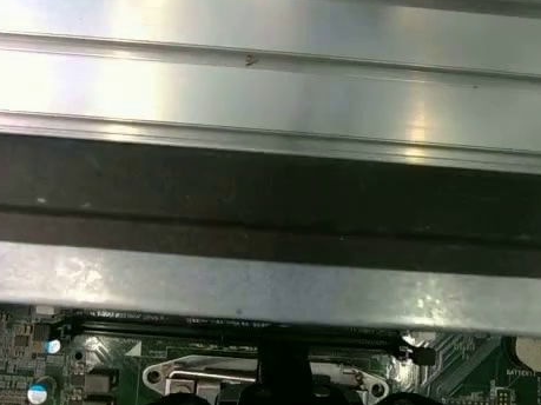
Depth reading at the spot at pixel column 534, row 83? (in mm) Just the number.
243
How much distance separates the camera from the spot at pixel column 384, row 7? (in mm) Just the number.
238
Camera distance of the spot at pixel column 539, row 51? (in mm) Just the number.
244
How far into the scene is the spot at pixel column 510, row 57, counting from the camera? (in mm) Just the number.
242
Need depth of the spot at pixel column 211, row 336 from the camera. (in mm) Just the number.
194
